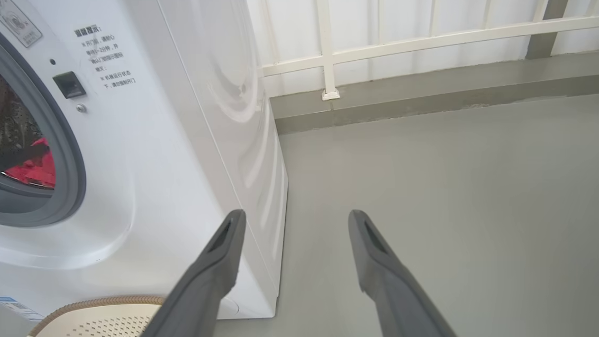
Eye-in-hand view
For this image, is the camera closer to the basket at (93, 329) or not, when compared with the raised kerb at (426, 91)?
Yes

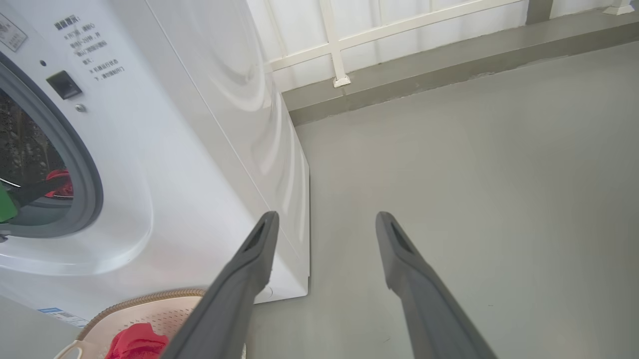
For this image, is the camera closer to the low white railing at (336, 55) or not, when compared with the basket at (150, 304)?
No

